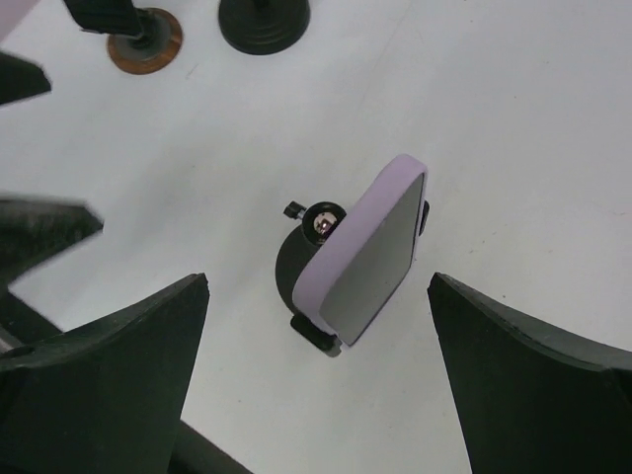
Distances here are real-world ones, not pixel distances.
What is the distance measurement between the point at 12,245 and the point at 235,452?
0.983 feet

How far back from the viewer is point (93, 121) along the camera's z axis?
0.45 metres

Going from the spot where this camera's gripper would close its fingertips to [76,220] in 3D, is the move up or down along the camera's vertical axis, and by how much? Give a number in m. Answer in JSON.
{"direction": "up", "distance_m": 0.024}

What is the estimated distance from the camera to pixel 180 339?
0.12 metres

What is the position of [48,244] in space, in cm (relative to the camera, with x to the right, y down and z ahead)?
(-9.2, 0.1, 12.9)

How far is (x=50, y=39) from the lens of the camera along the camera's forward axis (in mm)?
480

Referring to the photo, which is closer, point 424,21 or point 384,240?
point 384,240

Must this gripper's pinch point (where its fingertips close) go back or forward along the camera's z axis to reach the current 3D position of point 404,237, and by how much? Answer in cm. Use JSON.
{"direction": "forward", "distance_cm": 4.4}

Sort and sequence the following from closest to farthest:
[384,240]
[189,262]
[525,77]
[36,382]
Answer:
[36,382] → [384,240] → [189,262] → [525,77]

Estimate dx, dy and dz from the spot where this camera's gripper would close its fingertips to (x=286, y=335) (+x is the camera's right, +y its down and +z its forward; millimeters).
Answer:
(-31, 75, 223)

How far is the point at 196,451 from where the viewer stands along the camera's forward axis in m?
0.35

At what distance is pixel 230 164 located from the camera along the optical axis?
1.381 ft

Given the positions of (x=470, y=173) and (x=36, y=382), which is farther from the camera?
(x=470, y=173)

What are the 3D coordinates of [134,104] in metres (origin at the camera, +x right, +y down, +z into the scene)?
(-0.217, -0.159, 0.448)

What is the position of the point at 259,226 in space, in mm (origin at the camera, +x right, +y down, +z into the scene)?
(-63, -14, 401)

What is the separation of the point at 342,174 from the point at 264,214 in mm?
93

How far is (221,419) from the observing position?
35.9 centimetres

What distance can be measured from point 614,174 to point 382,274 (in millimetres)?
339

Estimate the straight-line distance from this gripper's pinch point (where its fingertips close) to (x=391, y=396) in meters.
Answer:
0.25

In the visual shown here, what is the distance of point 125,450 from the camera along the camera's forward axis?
0.09 m

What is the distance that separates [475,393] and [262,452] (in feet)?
0.99

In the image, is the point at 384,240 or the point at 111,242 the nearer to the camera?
the point at 384,240

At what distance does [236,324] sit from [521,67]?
1.367ft

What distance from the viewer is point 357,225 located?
13.7 cm

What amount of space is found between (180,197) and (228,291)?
11.8 cm

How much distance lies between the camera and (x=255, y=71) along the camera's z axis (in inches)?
17.66

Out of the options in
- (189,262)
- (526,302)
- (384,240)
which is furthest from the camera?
(189,262)
